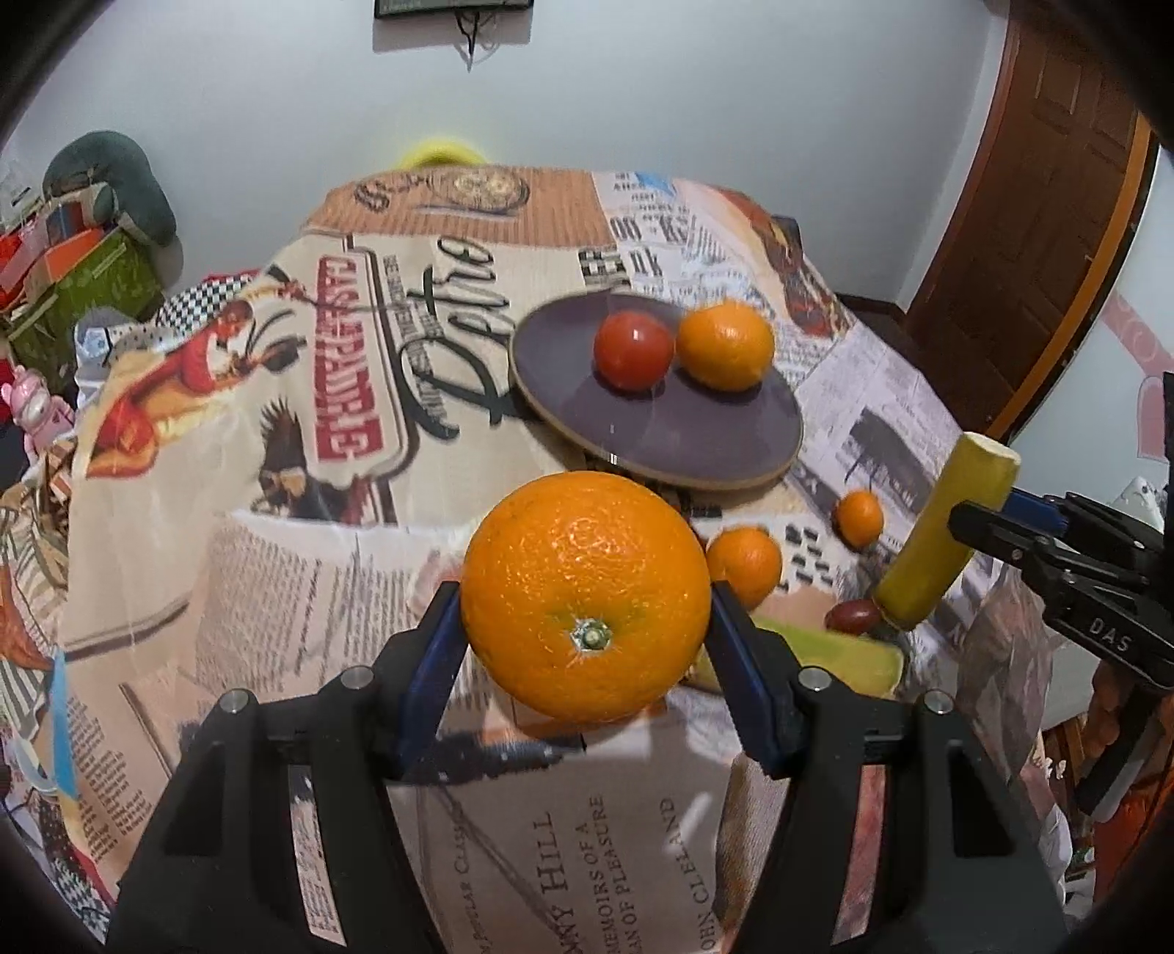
For the dark round plate versus the large round orange seen at x=585, y=577, the deeper object is the dark round plate.
The tomato has a depth from the camera of 25.3 cm.
The real-world width of the tomato is close to 4.7 cm.
